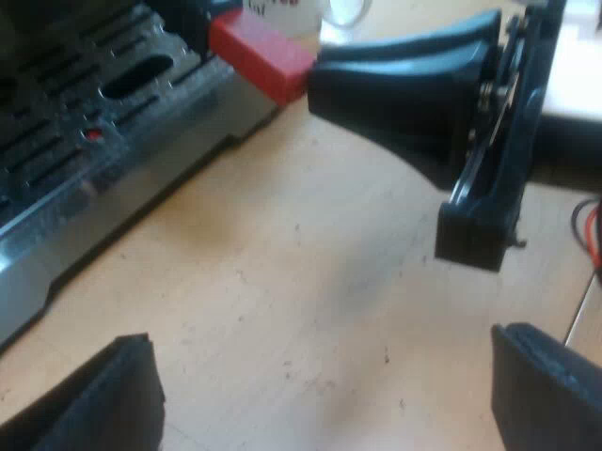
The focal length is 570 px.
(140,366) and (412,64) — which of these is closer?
(140,366)

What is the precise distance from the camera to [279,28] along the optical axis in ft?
1.62

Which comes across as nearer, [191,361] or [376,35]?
[191,361]

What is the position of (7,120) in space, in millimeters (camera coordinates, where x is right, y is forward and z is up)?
(-170, 326, 68)

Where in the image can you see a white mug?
(292,14)

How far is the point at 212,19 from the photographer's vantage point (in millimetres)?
250

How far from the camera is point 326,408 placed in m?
0.30

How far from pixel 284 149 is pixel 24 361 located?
219 mm

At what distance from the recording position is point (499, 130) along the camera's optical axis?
200 millimetres

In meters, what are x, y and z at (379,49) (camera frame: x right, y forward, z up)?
(0.029, 0.235, 0.078)

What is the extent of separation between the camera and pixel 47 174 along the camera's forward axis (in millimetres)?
305

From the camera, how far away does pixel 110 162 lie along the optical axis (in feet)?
1.04

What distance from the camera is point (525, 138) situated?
7.33 inches

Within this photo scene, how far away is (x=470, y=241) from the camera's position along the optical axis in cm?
17.9

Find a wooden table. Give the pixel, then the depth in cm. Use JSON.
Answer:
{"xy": [310, 310], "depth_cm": 33.7}

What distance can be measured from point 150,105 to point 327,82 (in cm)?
15.8

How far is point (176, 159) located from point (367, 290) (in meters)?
0.14

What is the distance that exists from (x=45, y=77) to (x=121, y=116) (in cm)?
5.9
